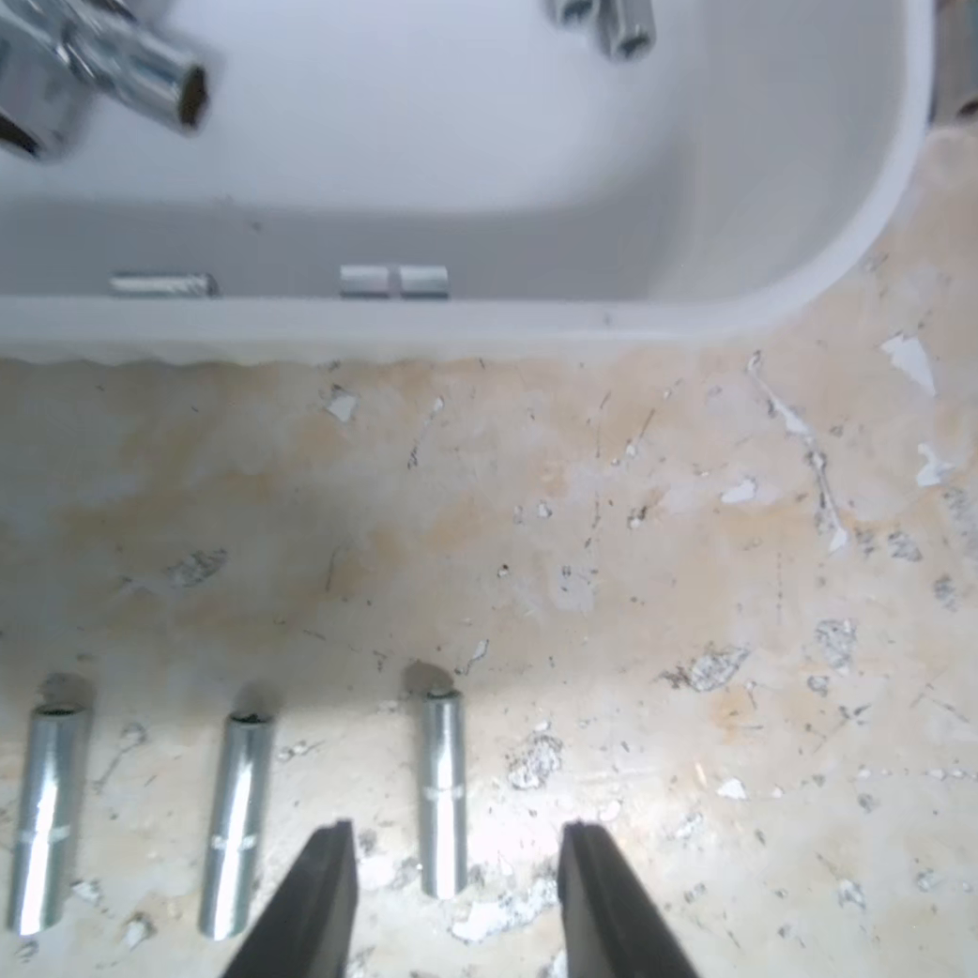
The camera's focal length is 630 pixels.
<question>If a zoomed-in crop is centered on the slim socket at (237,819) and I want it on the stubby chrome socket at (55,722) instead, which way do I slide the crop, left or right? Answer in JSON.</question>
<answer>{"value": "left"}</answer>
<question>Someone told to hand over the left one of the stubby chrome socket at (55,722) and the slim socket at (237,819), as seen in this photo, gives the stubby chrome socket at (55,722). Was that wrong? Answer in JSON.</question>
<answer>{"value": "no"}</answer>
